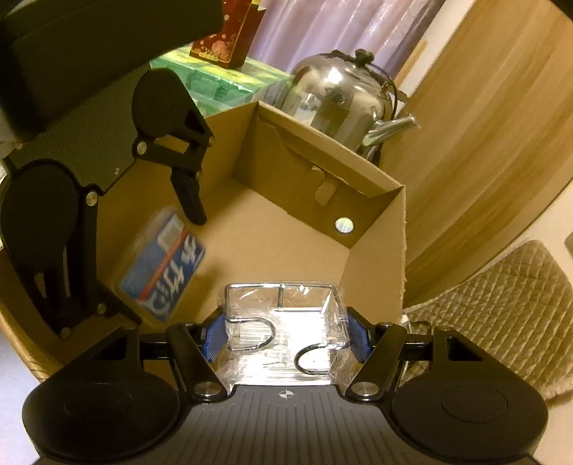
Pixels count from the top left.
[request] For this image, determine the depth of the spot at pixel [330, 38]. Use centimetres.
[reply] About 101.8 centimetres from the camera.
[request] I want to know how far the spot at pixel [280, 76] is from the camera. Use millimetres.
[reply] Close to 515 millimetres.
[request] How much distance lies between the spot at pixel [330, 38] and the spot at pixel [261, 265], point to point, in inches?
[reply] The distance is about 51.1 inches.
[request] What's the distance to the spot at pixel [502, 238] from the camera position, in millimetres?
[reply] About 578 millimetres.
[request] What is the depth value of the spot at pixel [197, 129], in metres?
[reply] The spot at pixel [197, 129] sits about 0.137 metres away.
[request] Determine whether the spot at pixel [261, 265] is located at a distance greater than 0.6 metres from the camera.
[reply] no
